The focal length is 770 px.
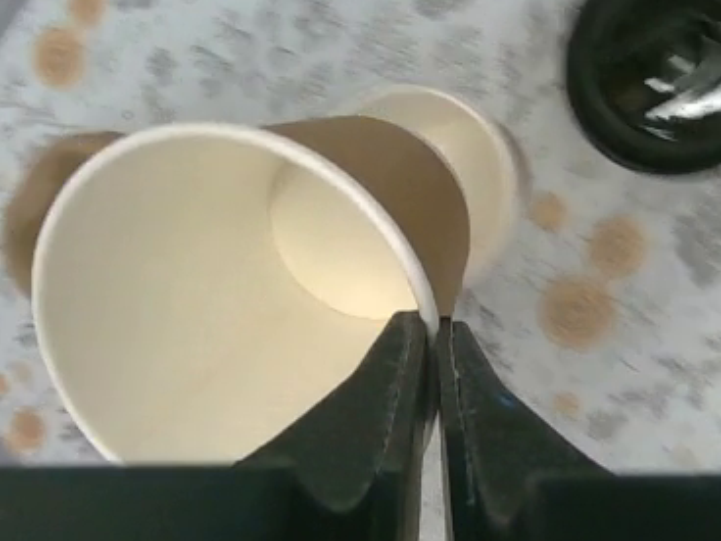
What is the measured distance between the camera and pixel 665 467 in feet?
1.293

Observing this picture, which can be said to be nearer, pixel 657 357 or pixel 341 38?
pixel 657 357

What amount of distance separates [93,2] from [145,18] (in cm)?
4.0

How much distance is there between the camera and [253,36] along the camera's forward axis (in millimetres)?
443

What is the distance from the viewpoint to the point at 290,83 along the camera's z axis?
43.9 centimetres

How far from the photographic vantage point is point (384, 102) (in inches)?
16.45

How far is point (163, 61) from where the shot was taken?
0.469 metres

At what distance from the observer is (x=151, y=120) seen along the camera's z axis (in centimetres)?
48.0

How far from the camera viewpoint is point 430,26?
0.401m

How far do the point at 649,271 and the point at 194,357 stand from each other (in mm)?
256

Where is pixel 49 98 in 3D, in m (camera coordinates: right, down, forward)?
(-0.197, -0.110, 0.507)

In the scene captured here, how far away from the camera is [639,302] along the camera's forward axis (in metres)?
0.384

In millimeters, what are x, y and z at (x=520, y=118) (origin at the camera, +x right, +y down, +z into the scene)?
(83, -79, 391)

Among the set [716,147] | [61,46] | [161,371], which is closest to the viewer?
[161,371]

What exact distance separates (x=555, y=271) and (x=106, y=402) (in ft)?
0.878

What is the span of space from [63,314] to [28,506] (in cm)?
15.3

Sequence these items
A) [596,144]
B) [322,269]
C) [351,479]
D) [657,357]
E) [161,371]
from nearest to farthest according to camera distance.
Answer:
1. [351,479]
2. [161,371]
3. [322,269]
4. [596,144]
5. [657,357]

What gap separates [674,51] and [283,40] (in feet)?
0.783

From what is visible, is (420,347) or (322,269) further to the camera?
(322,269)

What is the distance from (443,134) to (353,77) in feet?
0.197

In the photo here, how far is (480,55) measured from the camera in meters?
0.393

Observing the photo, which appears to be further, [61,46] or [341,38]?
[61,46]

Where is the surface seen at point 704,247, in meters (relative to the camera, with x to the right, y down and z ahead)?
(0.171, -0.011, 0.366)
